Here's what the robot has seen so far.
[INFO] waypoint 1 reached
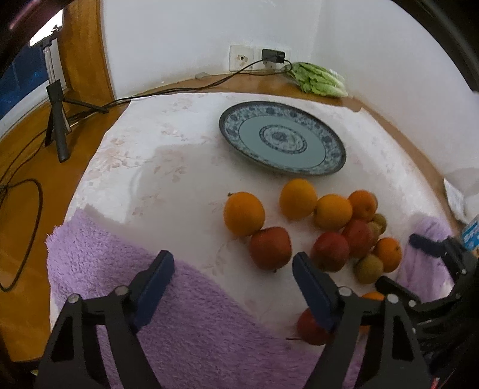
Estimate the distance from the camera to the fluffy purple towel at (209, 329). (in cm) 9.4 centimeters
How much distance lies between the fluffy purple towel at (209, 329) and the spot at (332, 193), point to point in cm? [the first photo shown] 18.3 centimeters
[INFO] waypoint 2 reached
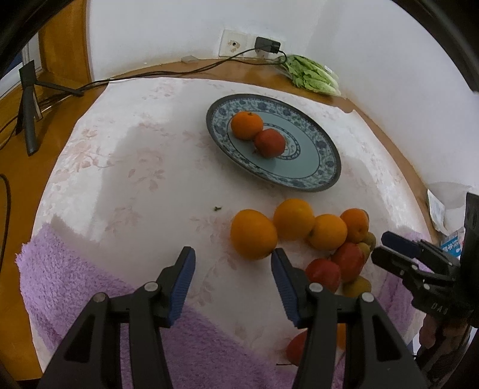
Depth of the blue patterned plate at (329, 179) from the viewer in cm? 18.3 centimeters
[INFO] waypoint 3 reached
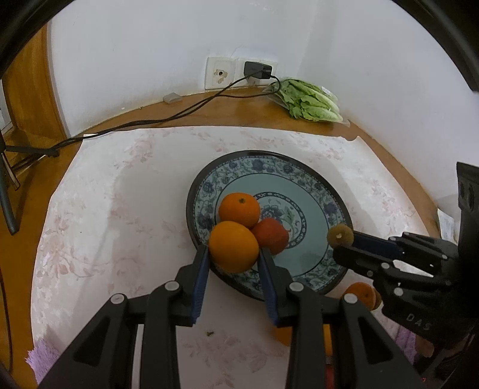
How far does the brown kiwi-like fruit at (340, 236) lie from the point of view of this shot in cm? 13.3 centimeters
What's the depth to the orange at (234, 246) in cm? 10.8 centimeters
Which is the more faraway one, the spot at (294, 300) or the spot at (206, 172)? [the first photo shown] the spot at (206, 172)
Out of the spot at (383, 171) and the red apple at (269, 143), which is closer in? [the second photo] the red apple at (269, 143)
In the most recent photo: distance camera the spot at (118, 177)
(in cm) 18.5 centimeters
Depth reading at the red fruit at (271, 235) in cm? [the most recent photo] 13.7 centimeters
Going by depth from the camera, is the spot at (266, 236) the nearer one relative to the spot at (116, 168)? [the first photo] yes
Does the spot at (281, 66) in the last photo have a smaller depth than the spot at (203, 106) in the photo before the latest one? no
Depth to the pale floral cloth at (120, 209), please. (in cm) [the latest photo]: 16.1 centimeters
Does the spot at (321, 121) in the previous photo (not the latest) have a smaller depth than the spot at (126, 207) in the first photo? no
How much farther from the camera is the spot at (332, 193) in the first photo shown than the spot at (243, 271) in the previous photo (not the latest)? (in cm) 5.7 centimeters
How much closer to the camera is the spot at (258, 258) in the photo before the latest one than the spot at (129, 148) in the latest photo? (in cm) 10.1 centimeters
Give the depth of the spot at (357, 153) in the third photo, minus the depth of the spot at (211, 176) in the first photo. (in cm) 13.6 centimeters
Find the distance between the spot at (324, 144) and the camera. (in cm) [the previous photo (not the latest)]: 22.6 centimeters
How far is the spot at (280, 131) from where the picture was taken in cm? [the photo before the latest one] 22.6 centimeters
